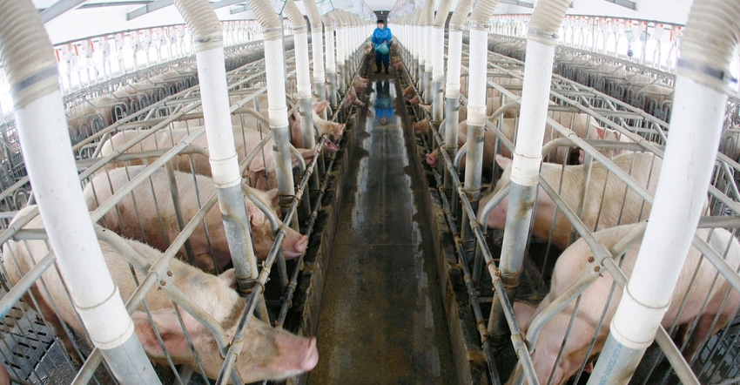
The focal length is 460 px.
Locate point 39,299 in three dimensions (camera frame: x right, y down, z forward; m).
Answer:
(-2.50, 0.81, 3.47)

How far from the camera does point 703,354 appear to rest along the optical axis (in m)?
3.49

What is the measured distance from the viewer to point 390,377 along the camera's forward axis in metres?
3.76

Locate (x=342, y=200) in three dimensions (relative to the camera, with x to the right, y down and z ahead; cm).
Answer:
(-42, 13, 709)

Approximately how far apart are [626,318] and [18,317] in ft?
15.8

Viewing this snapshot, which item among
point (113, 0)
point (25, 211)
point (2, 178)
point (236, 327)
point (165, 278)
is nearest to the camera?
point (165, 278)

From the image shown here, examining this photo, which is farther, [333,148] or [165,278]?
[333,148]

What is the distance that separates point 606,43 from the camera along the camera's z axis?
21.4 metres

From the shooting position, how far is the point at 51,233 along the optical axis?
1314 millimetres

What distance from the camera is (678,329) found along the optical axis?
137 inches

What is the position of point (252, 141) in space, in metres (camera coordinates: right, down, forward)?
(-1.54, -0.66, 5.98)

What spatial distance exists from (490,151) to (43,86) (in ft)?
19.0

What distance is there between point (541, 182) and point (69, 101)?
34.8 feet

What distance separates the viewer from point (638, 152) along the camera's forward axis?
179 inches

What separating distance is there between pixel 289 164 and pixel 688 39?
383 cm

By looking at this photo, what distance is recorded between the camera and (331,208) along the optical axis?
5.86m

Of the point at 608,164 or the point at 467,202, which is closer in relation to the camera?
the point at 608,164

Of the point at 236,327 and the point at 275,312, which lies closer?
the point at 236,327

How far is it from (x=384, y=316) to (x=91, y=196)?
297 cm

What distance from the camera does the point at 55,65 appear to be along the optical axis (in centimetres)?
122

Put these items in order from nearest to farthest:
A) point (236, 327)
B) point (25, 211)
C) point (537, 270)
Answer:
point (236, 327) → point (25, 211) → point (537, 270)

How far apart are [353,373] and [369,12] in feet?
95.2

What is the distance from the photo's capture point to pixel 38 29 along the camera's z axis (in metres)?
1.15
